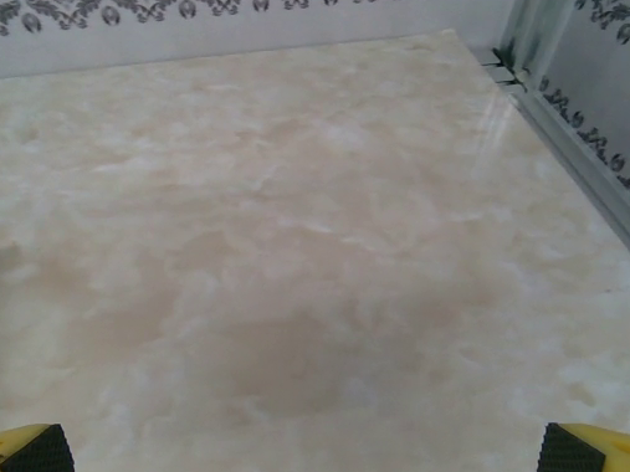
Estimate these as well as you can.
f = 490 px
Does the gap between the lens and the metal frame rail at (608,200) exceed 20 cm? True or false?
true

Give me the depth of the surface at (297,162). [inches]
Maybe 13.5 in.

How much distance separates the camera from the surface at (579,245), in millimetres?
300 mm.

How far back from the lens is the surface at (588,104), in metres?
About 0.428 m from the camera.

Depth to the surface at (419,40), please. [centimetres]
It's roughly 45.7 cm from the lens.

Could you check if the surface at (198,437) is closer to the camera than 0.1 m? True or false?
false

